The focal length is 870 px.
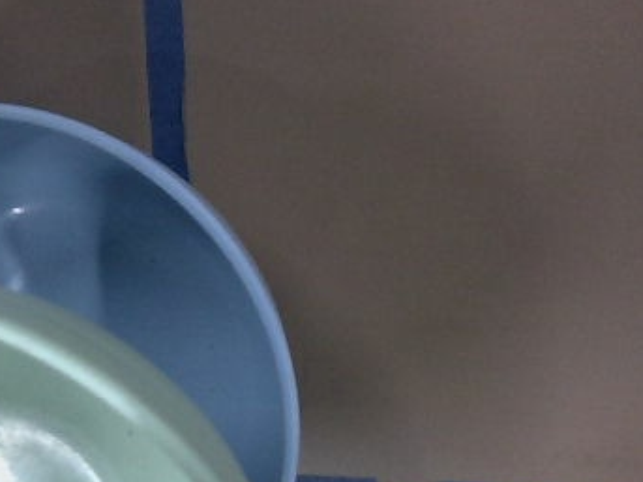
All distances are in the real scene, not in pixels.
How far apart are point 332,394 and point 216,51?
97mm

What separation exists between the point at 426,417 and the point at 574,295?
0.163ft

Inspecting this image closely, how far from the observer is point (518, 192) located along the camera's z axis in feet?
0.744

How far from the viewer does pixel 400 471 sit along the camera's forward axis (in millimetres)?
243

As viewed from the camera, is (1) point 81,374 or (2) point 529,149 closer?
(1) point 81,374

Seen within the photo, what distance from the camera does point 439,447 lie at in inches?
9.47

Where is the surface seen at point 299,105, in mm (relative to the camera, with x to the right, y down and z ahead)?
(-6, -34, 228)

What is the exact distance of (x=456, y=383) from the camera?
237mm

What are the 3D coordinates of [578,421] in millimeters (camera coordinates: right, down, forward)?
(67, 48, 236)

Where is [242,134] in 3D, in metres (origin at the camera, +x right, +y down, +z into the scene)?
(-0.021, -0.028, 0.231)

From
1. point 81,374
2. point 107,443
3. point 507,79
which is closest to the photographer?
point 81,374

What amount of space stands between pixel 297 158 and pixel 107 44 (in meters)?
0.058

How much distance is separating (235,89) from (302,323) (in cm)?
6.5

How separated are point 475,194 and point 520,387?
0.173 ft

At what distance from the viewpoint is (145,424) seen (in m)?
0.137

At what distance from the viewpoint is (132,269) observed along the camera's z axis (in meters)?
0.236

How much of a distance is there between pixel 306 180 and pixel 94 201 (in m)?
0.057

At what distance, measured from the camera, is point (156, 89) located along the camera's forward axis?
0.757ft

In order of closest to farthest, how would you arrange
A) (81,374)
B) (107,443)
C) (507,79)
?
(81,374), (107,443), (507,79)

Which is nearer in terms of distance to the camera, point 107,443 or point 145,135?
point 107,443

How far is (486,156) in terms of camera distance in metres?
0.226

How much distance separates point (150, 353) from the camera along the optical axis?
0.787 ft
